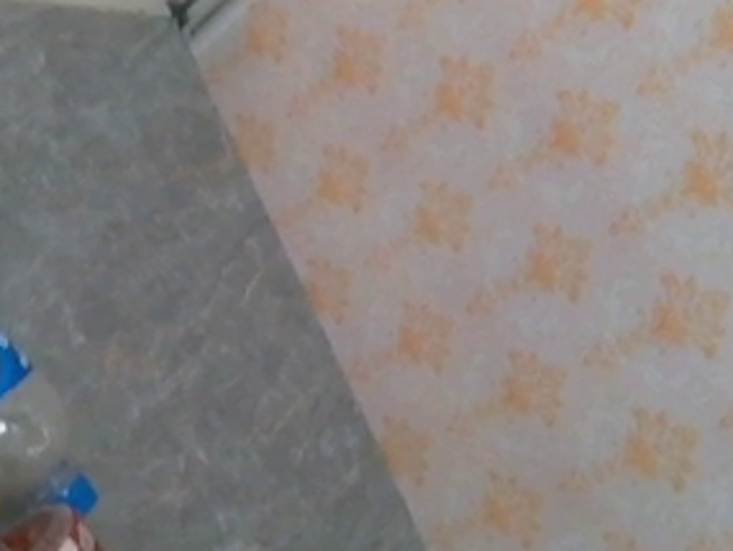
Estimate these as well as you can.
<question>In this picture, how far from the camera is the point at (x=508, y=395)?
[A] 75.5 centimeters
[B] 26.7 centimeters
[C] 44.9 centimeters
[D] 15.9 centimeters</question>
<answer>[A]</answer>
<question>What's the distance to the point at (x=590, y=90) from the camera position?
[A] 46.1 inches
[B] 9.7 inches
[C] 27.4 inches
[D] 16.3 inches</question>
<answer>[C]</answer>
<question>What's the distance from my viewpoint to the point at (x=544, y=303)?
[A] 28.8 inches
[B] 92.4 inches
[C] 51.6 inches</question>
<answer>[A]</answer>
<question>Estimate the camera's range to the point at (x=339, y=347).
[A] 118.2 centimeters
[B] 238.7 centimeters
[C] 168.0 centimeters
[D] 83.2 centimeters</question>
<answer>[D]</answer>
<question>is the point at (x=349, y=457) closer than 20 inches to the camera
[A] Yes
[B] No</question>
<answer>[B]</answer>
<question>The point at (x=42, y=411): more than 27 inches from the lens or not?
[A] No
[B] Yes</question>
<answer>[A]</answer>
